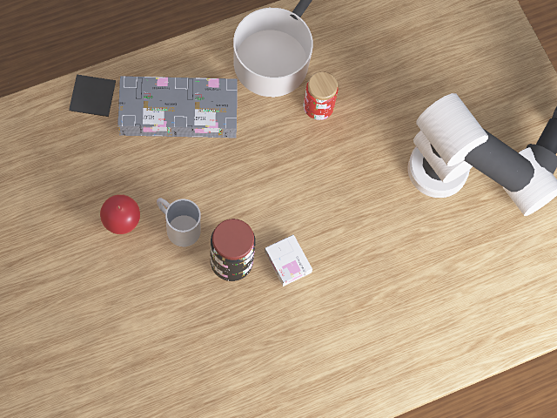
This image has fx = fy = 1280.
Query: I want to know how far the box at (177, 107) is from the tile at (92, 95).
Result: ~20 centimetres.
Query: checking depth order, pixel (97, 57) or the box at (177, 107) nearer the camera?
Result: The box at (177, 107).
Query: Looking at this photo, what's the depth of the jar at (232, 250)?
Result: ~250 centimetres.
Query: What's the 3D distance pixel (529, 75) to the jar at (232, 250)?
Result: ~82 centimetres.
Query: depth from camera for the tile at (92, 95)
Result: ~276 centimetres.
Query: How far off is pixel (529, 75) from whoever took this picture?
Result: ~284 centimetres.
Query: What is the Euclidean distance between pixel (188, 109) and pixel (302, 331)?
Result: ~53 centimetres.
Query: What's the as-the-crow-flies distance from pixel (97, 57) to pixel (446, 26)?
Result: ~128 centimetres.
